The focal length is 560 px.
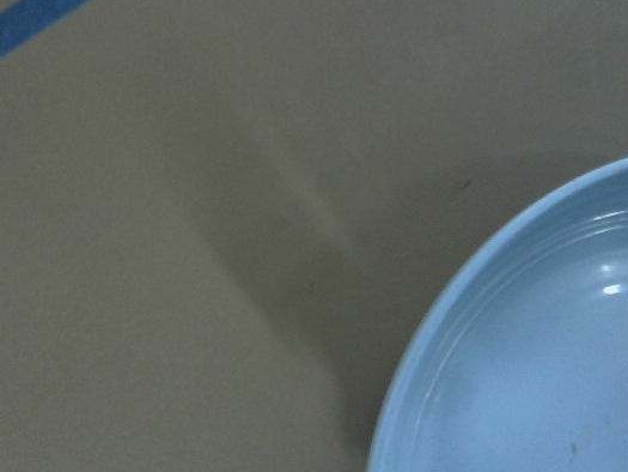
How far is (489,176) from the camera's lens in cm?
17.1

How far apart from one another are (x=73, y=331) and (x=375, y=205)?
9.5 centimetres

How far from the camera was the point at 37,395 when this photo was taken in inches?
6.38

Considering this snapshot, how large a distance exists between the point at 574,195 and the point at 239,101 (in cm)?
10.0

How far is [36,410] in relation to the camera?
0.533 feet

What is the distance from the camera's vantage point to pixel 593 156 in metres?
0.17

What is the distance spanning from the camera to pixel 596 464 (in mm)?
167

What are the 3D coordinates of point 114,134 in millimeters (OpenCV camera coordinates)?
(-56, -29, 158)

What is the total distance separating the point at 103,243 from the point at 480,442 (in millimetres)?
125

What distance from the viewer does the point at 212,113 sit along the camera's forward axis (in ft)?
0.53

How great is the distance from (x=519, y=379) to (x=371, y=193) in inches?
2.81

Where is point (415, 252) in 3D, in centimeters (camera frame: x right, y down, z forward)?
(3.1, 0.5, 17.1)

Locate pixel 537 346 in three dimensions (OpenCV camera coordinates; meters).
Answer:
(0.067, 0.033, 0.167)

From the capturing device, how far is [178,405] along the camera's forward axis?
6.57 inches

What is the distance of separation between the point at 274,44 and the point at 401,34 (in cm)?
3.8

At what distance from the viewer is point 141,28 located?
15.7cm

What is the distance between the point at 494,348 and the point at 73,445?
0.13 m

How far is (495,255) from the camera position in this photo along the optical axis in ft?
0.54
